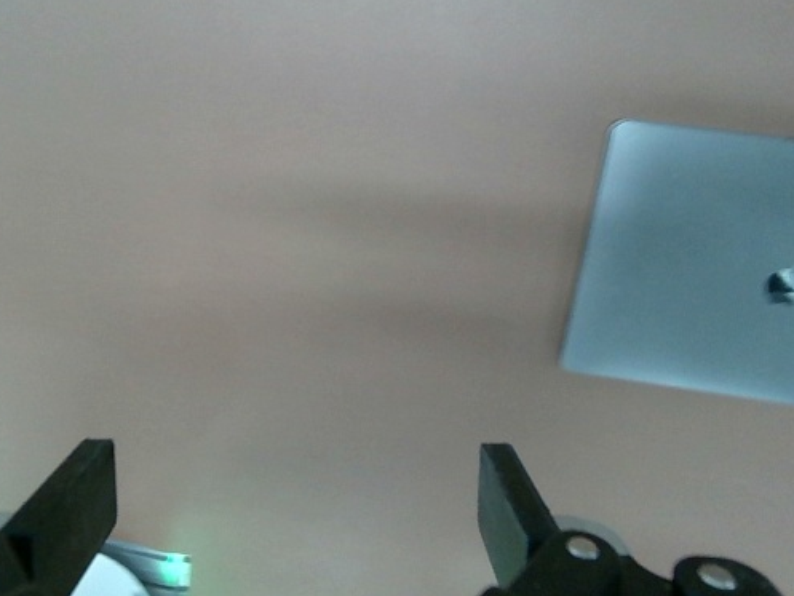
Left or right: where is the laptop relative to the jaws?
Right
tcp to the laptop along the approach axis, how far
12.6 in
